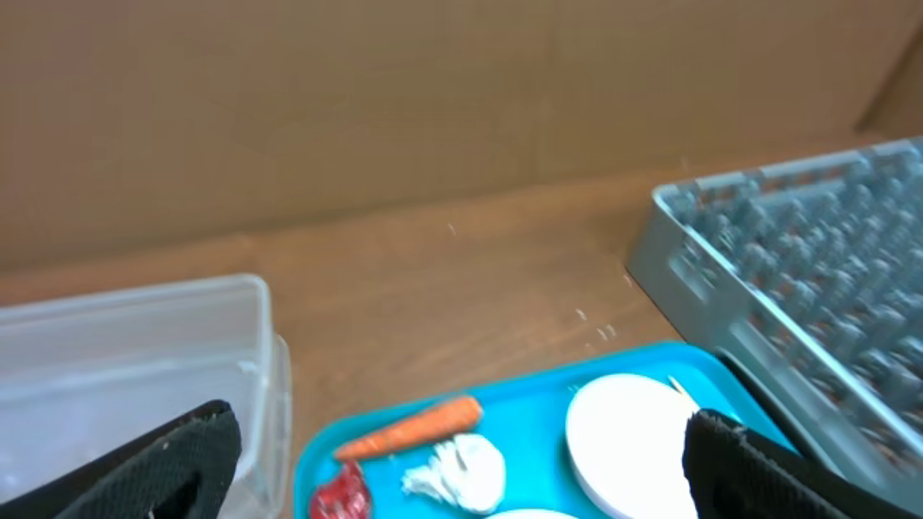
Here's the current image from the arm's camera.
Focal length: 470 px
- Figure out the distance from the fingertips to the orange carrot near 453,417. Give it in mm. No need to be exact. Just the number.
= 321
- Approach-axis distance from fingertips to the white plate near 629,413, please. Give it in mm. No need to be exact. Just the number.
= 222
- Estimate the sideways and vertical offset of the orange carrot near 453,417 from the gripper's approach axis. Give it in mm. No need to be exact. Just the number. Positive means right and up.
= (-7, -224)
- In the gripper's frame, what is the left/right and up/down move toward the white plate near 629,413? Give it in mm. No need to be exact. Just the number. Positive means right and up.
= (+139, -213)
